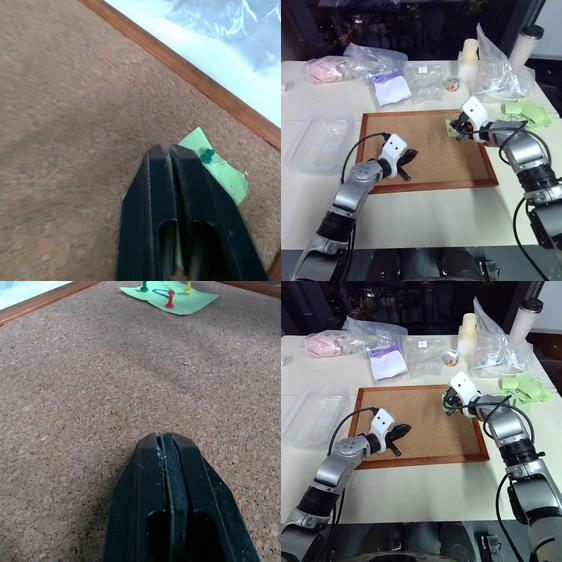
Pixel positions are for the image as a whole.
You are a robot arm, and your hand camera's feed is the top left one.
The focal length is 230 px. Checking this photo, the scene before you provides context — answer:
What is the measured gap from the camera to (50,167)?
0.450ft

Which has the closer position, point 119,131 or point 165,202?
point 165,202

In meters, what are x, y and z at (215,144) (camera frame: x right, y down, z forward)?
(0.055, 0.003, 0.170)

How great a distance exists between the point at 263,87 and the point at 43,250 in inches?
8.78

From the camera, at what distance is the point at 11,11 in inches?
7.84

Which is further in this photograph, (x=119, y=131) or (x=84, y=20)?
(x=84, y=20)

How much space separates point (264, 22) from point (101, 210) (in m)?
0.272

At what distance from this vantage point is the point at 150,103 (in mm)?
179

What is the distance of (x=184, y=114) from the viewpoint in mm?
180

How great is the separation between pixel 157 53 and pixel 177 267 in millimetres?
185

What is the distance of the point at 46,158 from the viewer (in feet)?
0.458

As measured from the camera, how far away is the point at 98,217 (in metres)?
0.129

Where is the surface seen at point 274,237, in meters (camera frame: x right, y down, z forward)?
(0.083, 0.060, 0.144)

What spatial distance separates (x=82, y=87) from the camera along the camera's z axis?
6.79 inches

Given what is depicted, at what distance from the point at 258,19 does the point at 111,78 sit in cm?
19.5

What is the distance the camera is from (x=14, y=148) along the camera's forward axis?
0.138m

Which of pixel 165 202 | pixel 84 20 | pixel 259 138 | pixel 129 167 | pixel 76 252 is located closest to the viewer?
pixel 165 202
